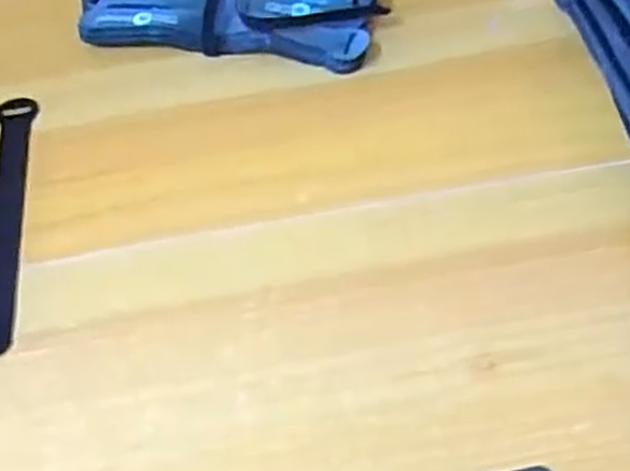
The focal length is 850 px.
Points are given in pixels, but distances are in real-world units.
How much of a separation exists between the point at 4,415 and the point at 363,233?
21.6cm

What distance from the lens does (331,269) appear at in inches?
18.98

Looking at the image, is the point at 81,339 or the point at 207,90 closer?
the point at 81,339

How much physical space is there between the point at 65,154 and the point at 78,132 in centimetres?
1.9

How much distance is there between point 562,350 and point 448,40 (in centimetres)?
24.6

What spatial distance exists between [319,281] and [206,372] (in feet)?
0.270

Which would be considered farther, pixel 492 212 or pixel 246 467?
pixel 492 212

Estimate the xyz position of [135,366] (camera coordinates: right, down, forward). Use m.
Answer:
(-0.095, 0.069, 0.444)

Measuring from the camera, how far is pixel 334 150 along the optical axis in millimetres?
562

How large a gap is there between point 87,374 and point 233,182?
0.162 metres

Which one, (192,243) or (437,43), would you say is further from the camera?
(437,43)

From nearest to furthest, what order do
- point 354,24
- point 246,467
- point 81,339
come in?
point 246,467, point 81,339, point 354,24

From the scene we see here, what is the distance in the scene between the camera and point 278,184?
549mm

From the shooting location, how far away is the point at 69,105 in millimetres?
554

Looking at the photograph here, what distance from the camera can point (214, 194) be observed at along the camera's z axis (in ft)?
1.762

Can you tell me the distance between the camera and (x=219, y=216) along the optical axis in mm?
531

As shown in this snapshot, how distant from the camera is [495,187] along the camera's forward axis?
0.497 meters

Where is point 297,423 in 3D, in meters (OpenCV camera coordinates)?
(-0.009, 0.093, 0.425)

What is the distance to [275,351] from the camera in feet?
1.485

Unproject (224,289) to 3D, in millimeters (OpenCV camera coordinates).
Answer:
(-51, 31, 480)

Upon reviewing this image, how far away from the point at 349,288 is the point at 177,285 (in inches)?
3.84

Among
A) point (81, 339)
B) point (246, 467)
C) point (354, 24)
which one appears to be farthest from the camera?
point (354, 24)

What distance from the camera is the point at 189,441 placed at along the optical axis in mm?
417
